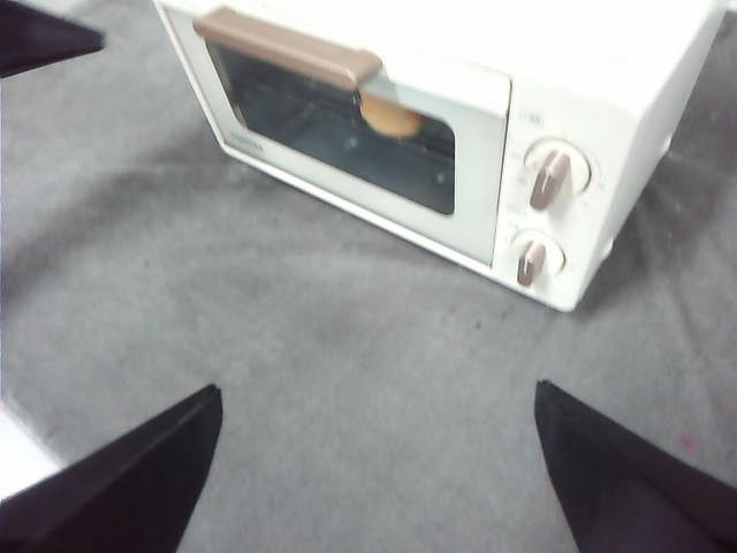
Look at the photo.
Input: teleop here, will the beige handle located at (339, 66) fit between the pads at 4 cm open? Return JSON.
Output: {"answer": true}
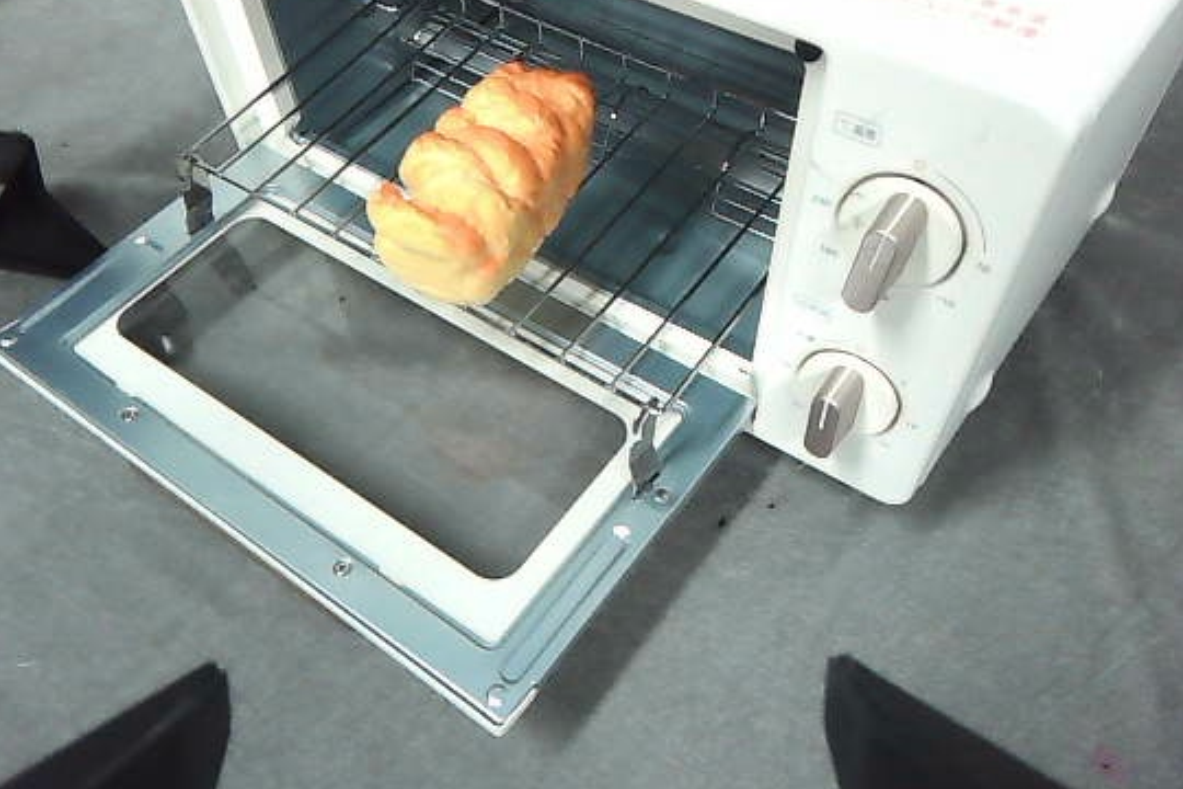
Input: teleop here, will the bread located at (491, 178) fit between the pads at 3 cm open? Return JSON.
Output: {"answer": false}
